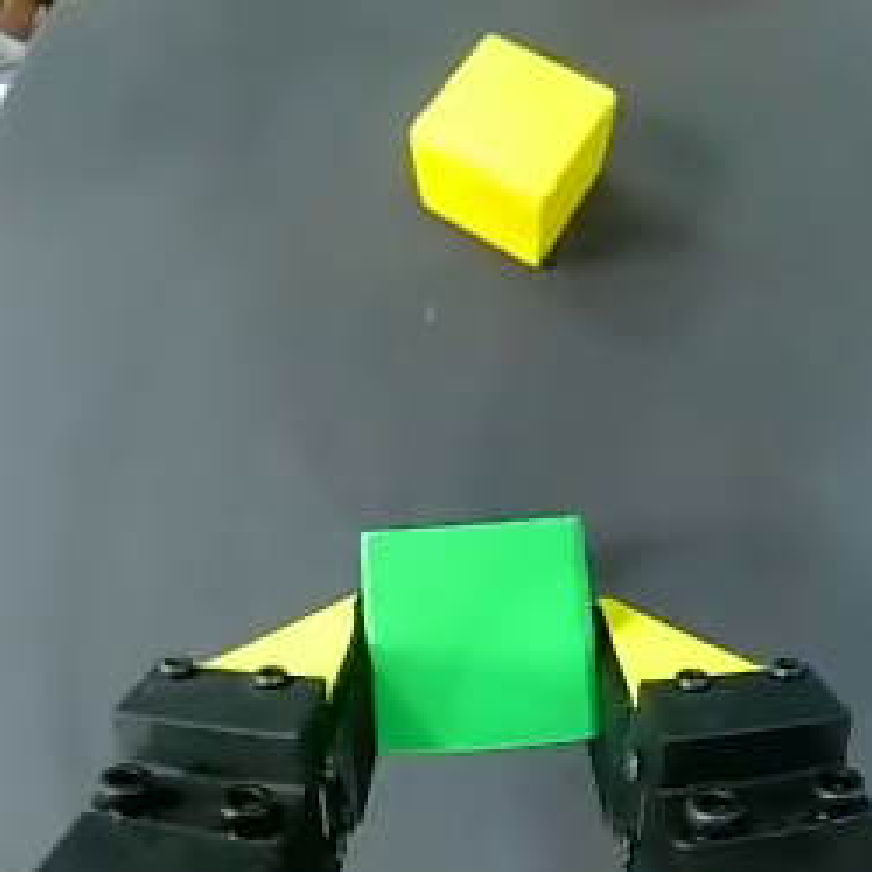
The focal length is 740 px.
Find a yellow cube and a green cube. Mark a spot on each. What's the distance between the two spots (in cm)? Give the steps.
Yellow cube: pixel (506, 152), depth ≈ 13.4 cm
Green cube: pixel (474, 611), depth ≈ 8.9 cm
Gap in the image plane ≈ 6.9 cm
Depth gap = 13.4 − 8.9 = 4.5 cm
Distance = √(gap in the image plane² + depth gap²) = √(6.9² + 4.5²) = 8.2 cm
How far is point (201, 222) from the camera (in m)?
0.16
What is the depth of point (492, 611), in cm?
8.9
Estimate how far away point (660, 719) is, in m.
0.07
